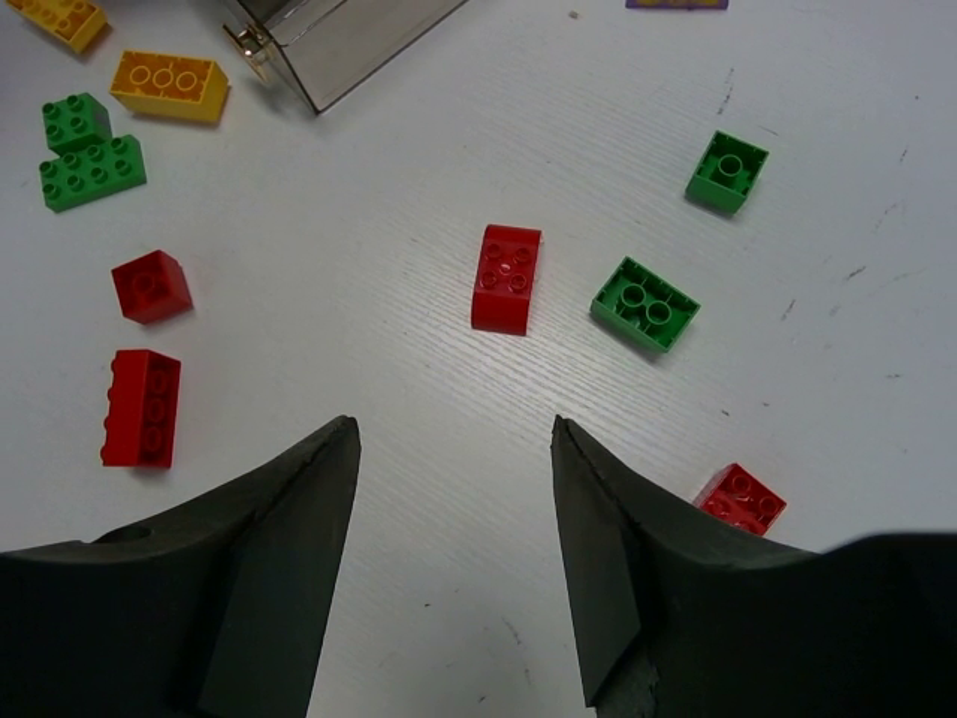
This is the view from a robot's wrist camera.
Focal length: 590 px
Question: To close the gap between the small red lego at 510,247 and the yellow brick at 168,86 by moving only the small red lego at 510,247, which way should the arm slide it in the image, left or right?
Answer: left

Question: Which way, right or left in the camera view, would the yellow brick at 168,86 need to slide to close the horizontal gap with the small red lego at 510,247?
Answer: right

